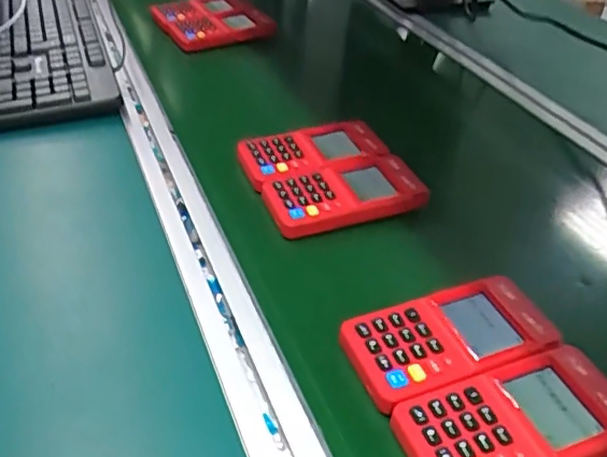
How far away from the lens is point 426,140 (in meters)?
1.108

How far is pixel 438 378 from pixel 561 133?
0.416m

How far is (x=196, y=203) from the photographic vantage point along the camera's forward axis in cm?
55.9

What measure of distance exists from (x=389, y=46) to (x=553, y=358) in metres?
0.805

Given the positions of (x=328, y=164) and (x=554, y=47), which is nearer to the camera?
(x=328, y=164)

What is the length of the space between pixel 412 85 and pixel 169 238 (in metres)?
0.664

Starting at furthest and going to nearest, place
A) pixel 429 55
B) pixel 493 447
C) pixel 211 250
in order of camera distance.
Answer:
pixel 429 55
pixel 211 250
pixel 493 447

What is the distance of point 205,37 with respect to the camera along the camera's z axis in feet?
2.827

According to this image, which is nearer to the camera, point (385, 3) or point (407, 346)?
point (407, 346)

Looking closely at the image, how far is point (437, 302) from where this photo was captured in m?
0.433

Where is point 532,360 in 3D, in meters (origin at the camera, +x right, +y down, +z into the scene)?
(0.148, 0.085, 0.403)

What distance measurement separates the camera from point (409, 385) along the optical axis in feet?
1.259

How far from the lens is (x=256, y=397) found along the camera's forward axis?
40.3cm

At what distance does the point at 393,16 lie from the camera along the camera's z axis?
1.020 m

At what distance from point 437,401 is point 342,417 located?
0.062 metres

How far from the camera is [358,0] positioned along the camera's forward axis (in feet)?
3.634

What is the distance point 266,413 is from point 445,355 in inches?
4.74

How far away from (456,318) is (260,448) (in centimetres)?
16.8

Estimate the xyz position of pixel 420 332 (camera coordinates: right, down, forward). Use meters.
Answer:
(0.078, 0.070, 0.415)

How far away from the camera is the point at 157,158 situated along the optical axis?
615 millimetres

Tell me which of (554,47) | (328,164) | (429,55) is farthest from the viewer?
(429,55)

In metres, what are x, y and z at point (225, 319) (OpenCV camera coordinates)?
(-0.057, 0.066, 0.450)

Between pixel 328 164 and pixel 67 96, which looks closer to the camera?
pixel 328 164
